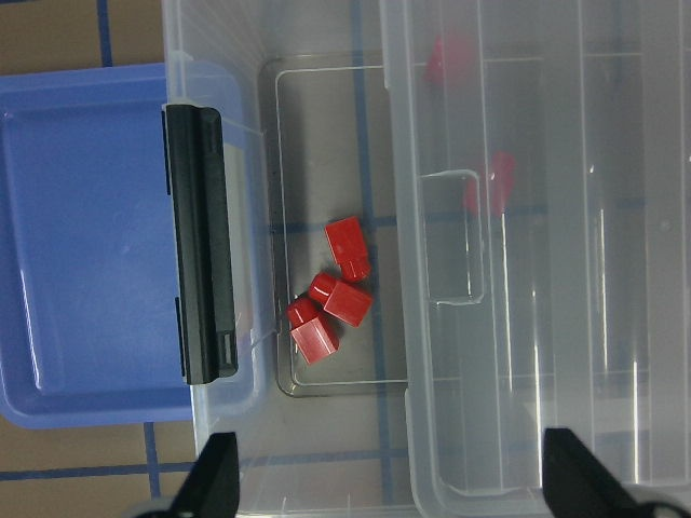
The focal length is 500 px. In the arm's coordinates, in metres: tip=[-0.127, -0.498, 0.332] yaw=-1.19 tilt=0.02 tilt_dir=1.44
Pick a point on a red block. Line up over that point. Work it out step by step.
Red block: pixel (341, 299)
Spot straight below the gripper: (366, 290)
Error right in the picture ≈ -0.023 m
Error up in the picture ≈ -0.007 m
Picture right, in the arm's axes = (cos(yaw), sin(yaw)) = (cos(-1.19), sin(-1.19)) = (0.372, -0.928)
Picture up, in the arm's axes = (-sin(yaw), cos(yaw)) = (0.928, 0.372)
Move = error right × picture right + error up × picture up = -0.023 × (0.372, -0.928) + (-0.007) × (0.928, 0.372) = (-0.015, 0.019) m
Goal = tip + move = (-0.127, -0.498) + (-0.015, 0.019) = (-0.142, -0.479) m
Distance to move = √((-0.015)² + 0.019²) = 0.024 m
Lined up already (within 0.02 m)? 0.024 ≥ 0.02, so no
